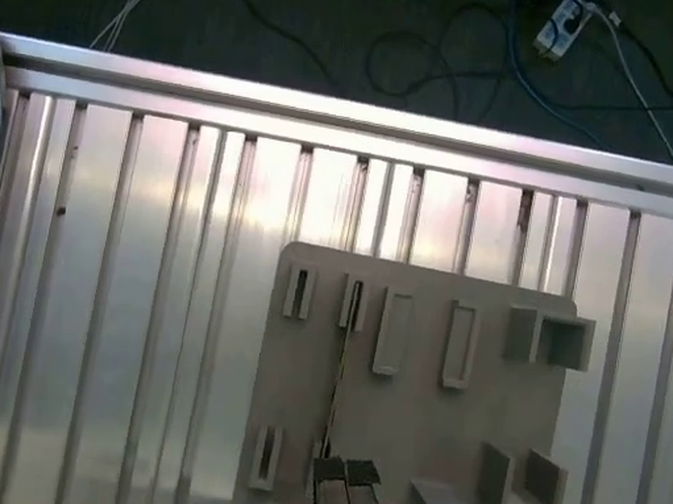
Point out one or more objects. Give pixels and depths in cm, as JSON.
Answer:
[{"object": "grey fixture plate", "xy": [420, 407], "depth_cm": 35.1}]

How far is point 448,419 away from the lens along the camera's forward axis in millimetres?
352

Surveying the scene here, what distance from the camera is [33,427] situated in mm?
335

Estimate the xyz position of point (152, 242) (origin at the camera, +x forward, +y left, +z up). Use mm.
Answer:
(352, 126, 6)

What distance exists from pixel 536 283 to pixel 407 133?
0.139m

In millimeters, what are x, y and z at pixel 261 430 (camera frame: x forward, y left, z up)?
(322, 47, -113)

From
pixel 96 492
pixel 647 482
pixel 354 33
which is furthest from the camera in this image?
pixel 354 33

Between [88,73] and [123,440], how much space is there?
9.97 inches

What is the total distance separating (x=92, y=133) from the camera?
35.3cm

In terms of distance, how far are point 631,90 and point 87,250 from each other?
132.7 centimetres

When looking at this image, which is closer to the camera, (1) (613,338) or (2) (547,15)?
(1) (613,338)

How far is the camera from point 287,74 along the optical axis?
1199mm

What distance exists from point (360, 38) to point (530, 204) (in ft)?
3.152

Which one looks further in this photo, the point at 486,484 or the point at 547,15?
the point at 547,15

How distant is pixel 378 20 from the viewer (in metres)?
1.228

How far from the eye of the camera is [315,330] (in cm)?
34.9

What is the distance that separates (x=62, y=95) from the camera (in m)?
0.351

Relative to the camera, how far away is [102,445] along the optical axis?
1.108ft
